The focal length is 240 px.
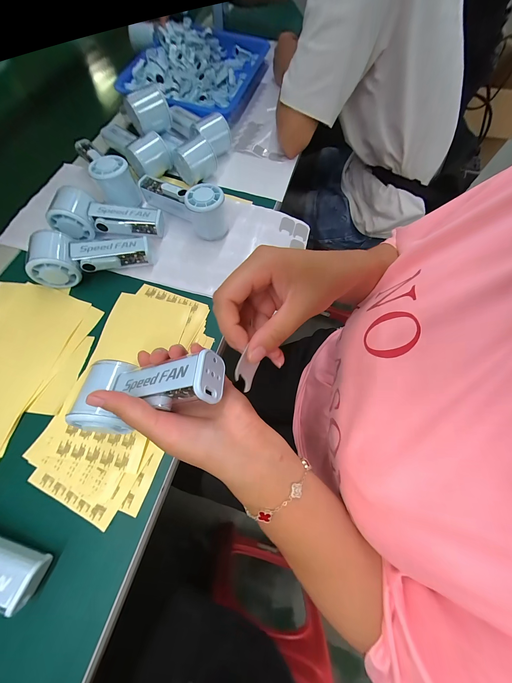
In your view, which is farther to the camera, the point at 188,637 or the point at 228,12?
the point at 228,12

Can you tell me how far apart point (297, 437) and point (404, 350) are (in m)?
0.25

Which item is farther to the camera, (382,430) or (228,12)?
(228,12)

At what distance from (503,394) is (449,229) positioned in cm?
13.9

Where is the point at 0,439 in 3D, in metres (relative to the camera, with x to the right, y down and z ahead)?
(-0.297, 0.114, 0.277)

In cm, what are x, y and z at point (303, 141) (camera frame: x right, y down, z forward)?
(9.2, -38.9, 46.4)

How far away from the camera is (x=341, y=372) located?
0.24m

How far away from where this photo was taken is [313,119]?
40.9cm

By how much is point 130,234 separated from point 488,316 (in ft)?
1.46

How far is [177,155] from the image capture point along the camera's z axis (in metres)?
0.40

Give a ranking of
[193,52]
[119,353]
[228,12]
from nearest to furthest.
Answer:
[119,353], [193,52], [228,12]

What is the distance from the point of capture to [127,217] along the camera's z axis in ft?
1.19

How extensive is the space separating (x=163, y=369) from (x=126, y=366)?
0.06 metres

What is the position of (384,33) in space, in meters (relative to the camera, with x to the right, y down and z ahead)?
(0.191, -0.457, 0.355)

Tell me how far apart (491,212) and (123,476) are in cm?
41.9

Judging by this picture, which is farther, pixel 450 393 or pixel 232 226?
pixel 232 226

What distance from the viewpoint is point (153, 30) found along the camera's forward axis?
0.57 meters

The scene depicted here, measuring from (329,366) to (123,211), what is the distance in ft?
1.29

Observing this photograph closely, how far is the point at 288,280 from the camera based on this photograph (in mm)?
172

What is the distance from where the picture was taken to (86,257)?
12.90 inches

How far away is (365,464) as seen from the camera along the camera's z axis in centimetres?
18.9

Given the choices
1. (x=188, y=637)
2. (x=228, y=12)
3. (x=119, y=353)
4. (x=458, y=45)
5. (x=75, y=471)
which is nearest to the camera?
(x=75, y=471)

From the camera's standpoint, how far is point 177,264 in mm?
369
